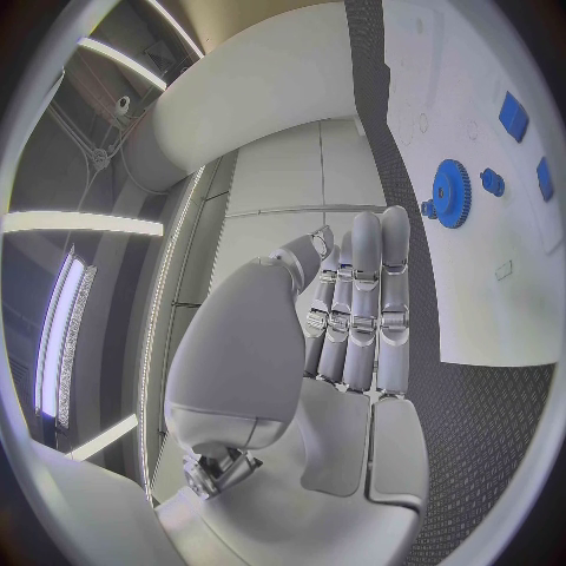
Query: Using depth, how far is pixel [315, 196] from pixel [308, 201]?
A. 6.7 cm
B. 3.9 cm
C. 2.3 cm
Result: A
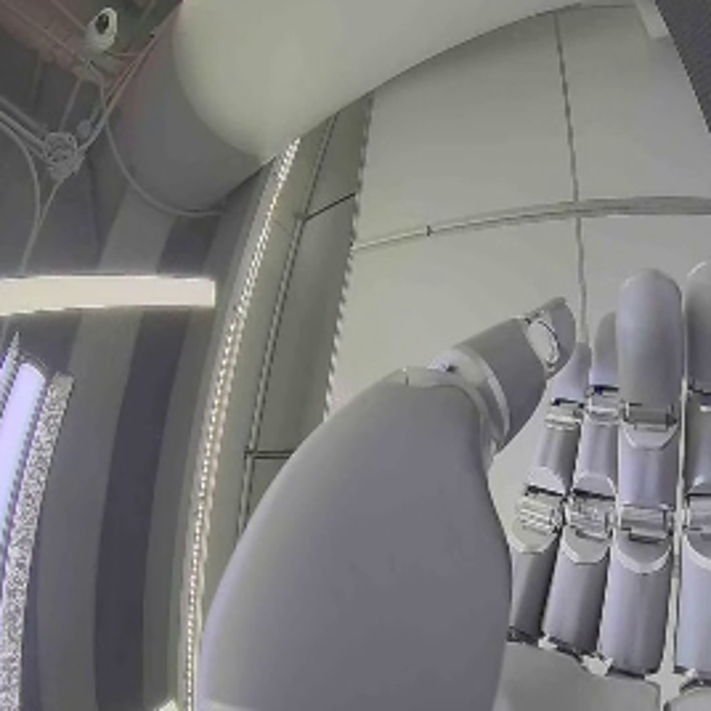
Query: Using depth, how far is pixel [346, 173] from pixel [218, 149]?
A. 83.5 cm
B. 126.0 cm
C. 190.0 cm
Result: A
